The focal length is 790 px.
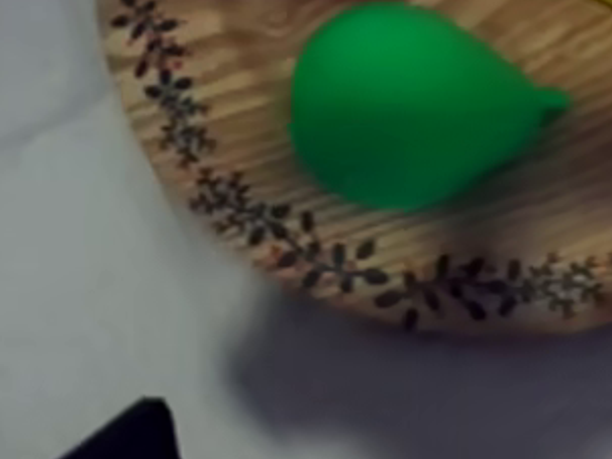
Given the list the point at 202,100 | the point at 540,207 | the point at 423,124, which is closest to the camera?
the point at 423,124

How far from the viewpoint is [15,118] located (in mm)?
305

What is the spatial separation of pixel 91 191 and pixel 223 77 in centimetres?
6.8

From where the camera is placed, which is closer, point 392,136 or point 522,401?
point 392,136

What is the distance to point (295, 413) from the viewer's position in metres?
0.276

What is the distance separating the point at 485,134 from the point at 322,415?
0.115m

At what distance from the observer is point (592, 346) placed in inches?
10.00

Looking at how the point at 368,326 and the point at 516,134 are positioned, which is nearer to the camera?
the point at 516,134

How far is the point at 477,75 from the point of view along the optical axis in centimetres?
22.5

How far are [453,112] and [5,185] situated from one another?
7.35 inches

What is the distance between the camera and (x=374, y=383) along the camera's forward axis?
0.270m

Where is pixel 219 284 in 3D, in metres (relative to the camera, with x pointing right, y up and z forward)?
(-0.032, -0.019, 0.283)

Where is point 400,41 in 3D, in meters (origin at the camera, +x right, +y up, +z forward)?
(0.026, 0.054, 0.221)

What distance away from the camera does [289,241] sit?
0.266 meters

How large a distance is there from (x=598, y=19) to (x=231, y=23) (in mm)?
132

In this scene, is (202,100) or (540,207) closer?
(540,207)

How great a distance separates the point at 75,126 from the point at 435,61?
150 mm

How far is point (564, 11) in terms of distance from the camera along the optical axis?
0.848 ft

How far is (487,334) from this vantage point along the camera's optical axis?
0.249 m

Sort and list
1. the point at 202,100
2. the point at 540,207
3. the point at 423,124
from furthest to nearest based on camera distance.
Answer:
1. the point at 202,100
2. the point at 540,207
3. the point at 423,124

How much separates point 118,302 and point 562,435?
17.0 cm

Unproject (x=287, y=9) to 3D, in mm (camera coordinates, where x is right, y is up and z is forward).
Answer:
(-8, 80, 280)

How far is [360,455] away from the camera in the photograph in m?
0.270
